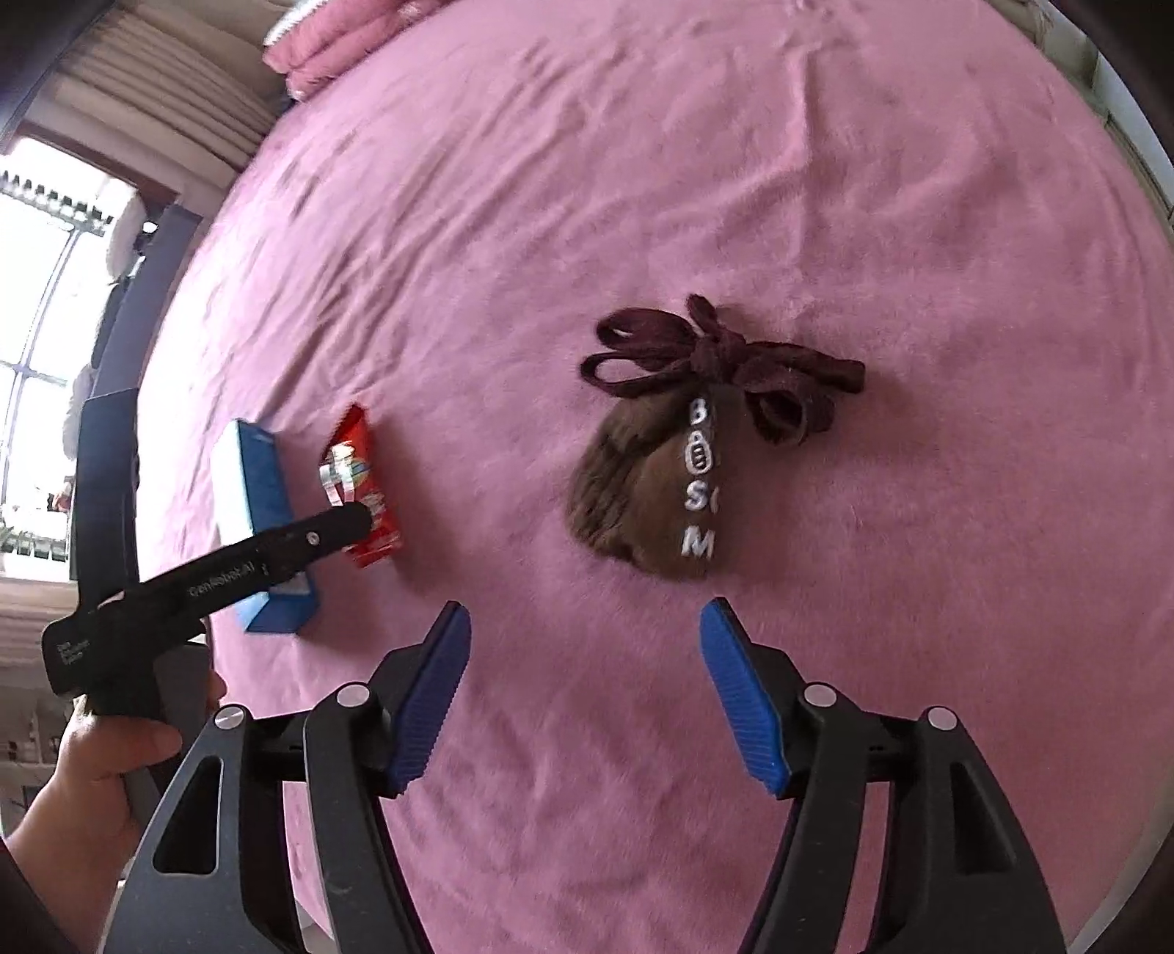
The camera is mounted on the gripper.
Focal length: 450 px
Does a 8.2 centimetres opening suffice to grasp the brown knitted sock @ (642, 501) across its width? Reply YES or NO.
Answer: YES
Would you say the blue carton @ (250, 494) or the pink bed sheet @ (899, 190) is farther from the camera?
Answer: I think the blue carton.
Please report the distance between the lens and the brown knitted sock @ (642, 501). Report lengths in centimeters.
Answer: Roughly 16.9 centimetres.
